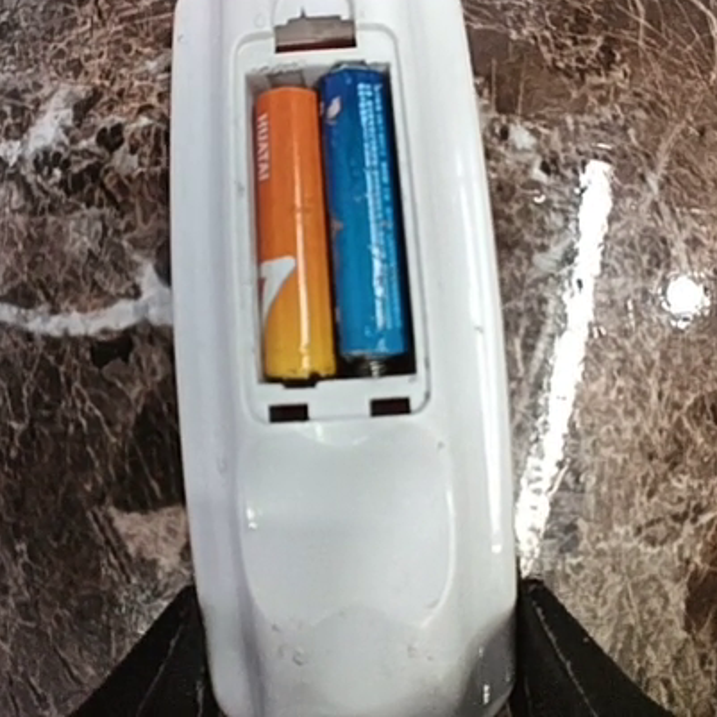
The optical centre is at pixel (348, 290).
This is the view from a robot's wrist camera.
- camera frame is x right, y up, z forward. where is the white strip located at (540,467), in inches?
= (1.3, -1.2, 3.9)
